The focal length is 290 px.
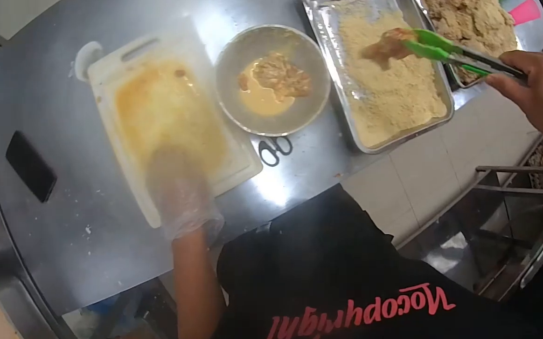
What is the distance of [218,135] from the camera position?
515 millimetres

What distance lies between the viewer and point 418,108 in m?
0.554

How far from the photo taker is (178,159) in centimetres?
43.6

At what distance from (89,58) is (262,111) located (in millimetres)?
392

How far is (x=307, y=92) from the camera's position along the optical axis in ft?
1.686

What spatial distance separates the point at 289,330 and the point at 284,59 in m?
0.458

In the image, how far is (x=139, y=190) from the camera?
0.495 meters

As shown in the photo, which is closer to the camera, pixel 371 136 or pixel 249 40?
pixel 249 40

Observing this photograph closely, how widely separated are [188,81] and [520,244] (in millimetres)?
2303

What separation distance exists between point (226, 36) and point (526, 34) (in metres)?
1.159

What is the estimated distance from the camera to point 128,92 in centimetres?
48.8

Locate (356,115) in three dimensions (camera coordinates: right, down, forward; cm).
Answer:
(16.7, -10.7, 54.4)

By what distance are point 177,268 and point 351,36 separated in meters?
0.560

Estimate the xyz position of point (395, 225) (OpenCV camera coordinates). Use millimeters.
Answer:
(674, 327, 1461)

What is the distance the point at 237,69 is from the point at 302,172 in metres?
0.232

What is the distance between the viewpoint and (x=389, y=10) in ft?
1.841

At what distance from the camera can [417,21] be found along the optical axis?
53.6cm

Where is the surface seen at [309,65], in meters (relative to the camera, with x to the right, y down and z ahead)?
(0.068, -0.191, 0.501)

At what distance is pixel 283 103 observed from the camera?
0.520m
